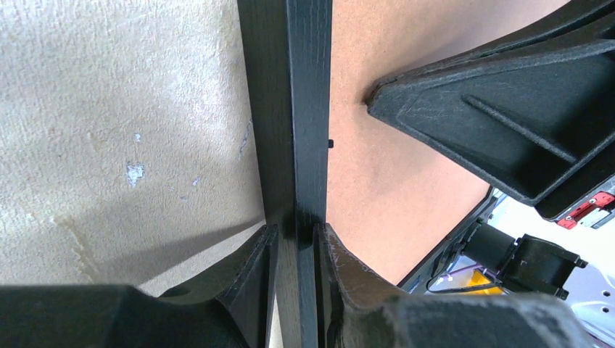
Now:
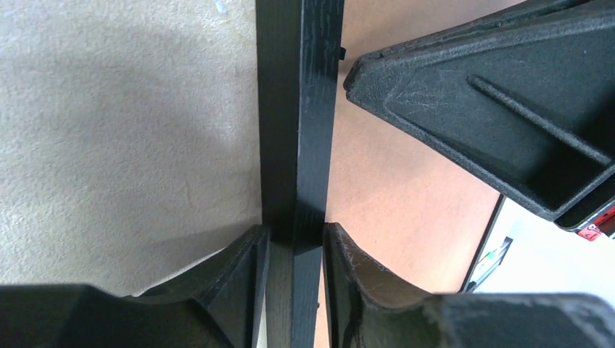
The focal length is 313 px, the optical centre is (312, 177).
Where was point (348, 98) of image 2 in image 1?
moved
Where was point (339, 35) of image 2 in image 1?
moved
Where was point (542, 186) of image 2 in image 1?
moved
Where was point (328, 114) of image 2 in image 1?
moved
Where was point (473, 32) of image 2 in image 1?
moved
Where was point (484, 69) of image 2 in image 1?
moved
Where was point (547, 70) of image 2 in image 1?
moved
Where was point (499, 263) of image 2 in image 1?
hidden
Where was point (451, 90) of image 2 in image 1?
moved
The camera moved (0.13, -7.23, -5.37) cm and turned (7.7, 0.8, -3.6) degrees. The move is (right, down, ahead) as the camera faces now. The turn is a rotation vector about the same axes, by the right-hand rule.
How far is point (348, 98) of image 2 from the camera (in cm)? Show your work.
Match in image 1: it moved, so can't triangulate
Depth ≈ 10.0 cm
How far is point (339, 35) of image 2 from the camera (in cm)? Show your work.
Match in image 1: it moved, so can't triangulate
Depth ≈ 10.6 cm
